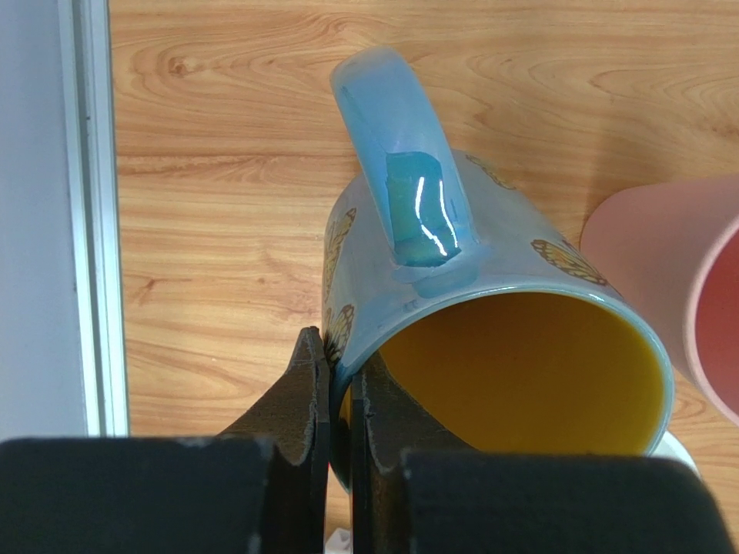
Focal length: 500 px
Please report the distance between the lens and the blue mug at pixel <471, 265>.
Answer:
11.0 cm
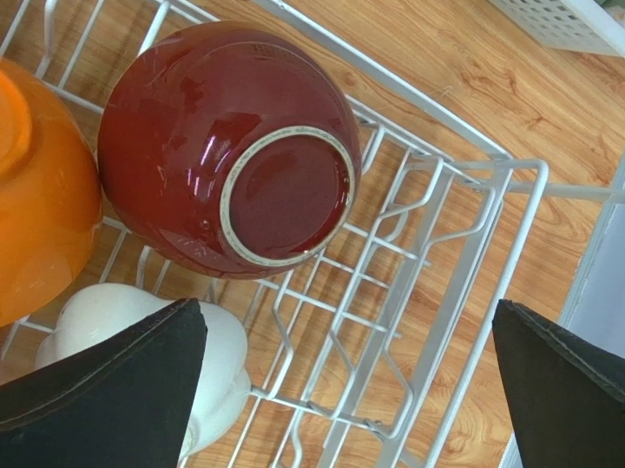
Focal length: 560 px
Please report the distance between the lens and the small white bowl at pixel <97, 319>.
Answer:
23.2 cm
